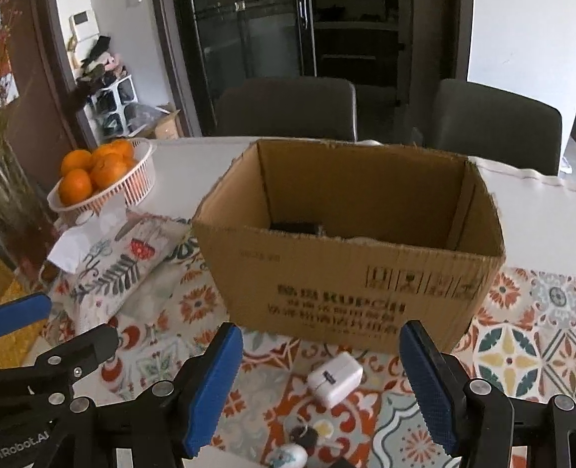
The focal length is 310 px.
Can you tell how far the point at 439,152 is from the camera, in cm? 27.2 centimetres.
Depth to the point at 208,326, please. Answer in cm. It's roughly 33.8 centimetres from the lens.
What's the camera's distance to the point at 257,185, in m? Close to 0.348 metres.
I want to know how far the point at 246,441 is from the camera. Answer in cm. Estimated at 23.7 centimetres.
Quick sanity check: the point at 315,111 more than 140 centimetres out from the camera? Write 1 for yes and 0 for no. 0
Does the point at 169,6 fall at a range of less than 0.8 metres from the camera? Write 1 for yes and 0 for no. 0
